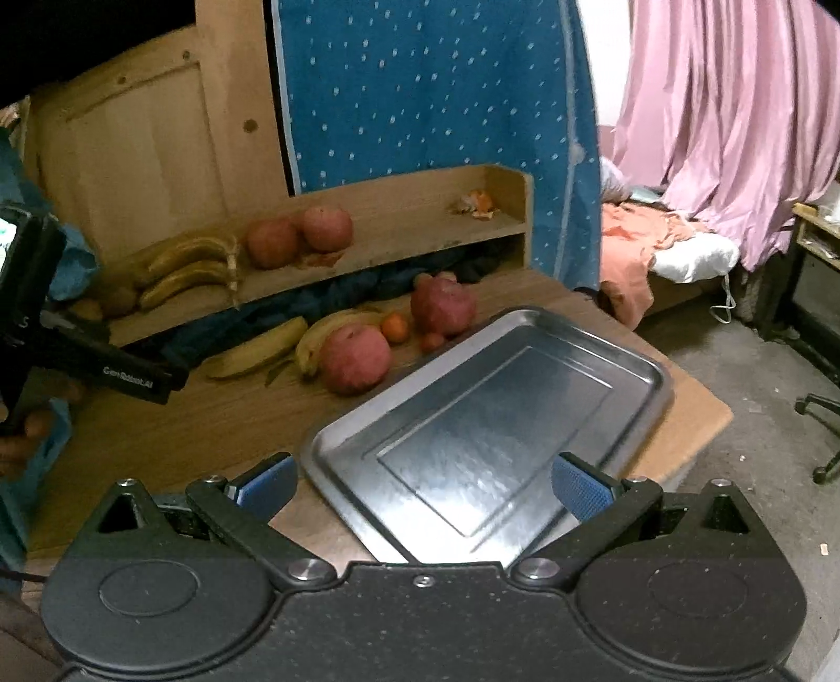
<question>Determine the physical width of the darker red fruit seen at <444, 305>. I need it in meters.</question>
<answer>0.069 meters</answer>
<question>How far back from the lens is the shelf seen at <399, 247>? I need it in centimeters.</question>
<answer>46.8 centimeters</answer>
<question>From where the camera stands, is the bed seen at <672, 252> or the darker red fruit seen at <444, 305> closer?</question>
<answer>The darker red fruit</answer>
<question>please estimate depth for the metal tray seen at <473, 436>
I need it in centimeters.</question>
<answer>31.2 centimeters</answer>
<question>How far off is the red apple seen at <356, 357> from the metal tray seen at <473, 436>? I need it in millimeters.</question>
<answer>120 millimeters</answer>
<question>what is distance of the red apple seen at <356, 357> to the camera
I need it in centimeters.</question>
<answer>33.7 centimeters</answer>
